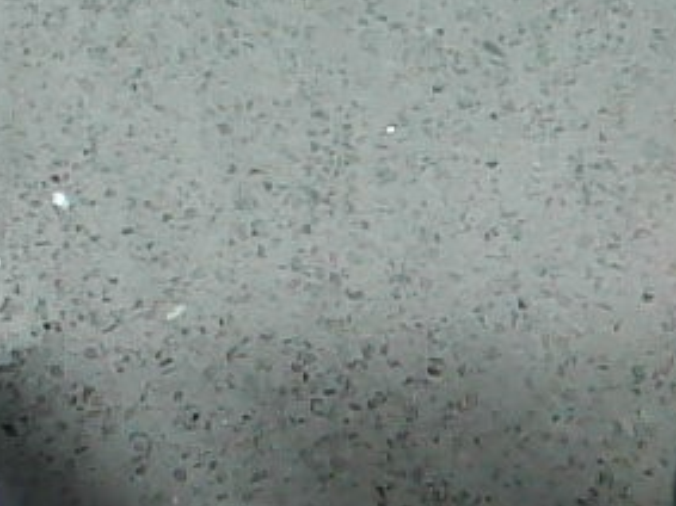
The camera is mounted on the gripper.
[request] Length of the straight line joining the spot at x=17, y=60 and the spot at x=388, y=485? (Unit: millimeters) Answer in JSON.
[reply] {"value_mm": 139}
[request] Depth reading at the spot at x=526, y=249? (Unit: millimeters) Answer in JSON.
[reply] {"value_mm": 290}
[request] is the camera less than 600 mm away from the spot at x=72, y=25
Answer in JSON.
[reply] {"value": true}
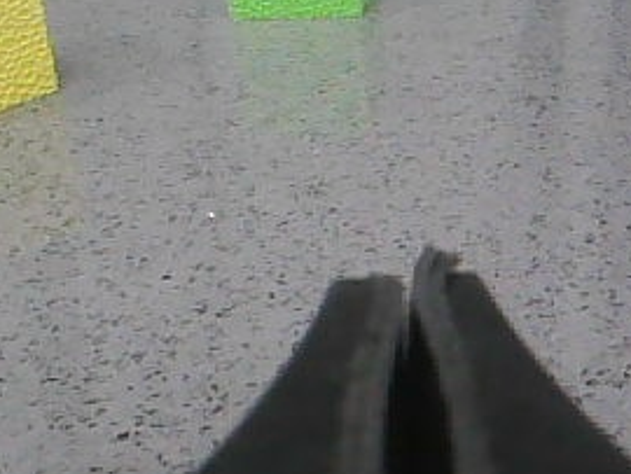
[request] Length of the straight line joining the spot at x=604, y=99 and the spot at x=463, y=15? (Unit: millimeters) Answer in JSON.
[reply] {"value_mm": 114}
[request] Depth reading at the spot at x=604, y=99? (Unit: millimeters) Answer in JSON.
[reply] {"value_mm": 395}
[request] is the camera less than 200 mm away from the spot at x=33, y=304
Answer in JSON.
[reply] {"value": false}
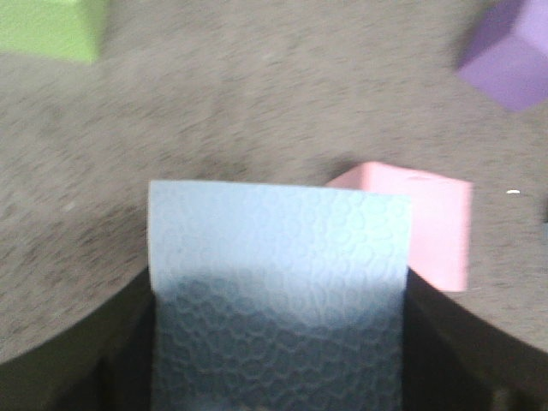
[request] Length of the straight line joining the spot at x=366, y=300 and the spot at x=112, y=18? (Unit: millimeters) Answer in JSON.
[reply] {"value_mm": 252}
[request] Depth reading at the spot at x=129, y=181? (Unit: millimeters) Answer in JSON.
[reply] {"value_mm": 252}
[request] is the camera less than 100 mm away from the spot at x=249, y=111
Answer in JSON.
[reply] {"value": false}
